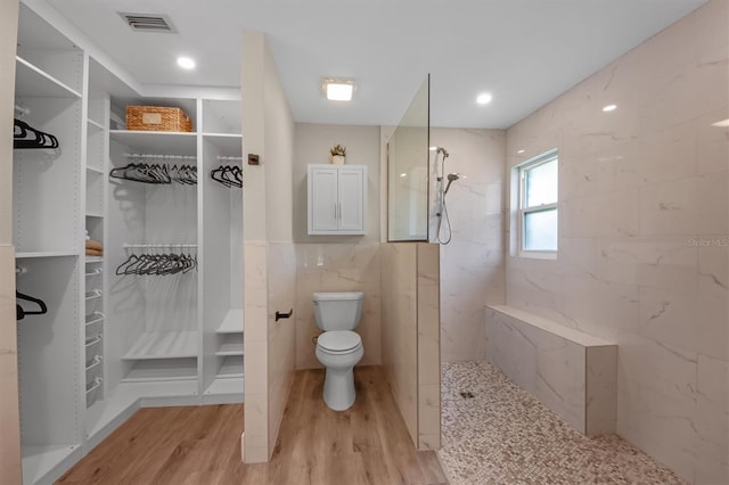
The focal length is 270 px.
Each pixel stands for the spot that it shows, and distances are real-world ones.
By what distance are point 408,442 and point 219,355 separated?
1.65m

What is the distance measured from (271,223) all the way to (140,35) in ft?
4.23

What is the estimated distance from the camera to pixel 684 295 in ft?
4.64

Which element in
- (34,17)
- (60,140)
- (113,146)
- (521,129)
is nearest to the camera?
(34,17)

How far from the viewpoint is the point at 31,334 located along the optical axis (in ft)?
5.09

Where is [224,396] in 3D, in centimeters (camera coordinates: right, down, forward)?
(-109, 120, 212)

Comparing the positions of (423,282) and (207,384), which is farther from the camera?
(207,384)

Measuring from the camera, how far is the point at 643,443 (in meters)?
1.60

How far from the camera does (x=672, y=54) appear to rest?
146cm

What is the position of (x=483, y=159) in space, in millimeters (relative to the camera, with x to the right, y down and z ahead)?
(1250, -867, 2854)

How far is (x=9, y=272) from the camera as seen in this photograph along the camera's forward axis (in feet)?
3.50

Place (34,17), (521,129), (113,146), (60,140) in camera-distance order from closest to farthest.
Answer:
(34,17)
(60,140)
(113,146)
(521,129)

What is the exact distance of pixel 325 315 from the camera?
99.1 inches

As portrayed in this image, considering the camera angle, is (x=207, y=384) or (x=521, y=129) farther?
(x=521, y=129)

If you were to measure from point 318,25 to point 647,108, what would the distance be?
195cm

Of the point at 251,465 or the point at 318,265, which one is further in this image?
the point at 318,265

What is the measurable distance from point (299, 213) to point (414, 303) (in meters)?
1.59

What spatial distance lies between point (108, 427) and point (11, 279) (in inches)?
51.4

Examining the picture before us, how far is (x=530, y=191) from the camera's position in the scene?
269 centimetres

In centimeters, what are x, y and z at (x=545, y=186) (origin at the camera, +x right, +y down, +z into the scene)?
(166, -52, 250)

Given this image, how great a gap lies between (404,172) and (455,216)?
954mm

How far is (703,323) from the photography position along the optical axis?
4.39 feet

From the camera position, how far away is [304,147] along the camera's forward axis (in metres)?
2.77
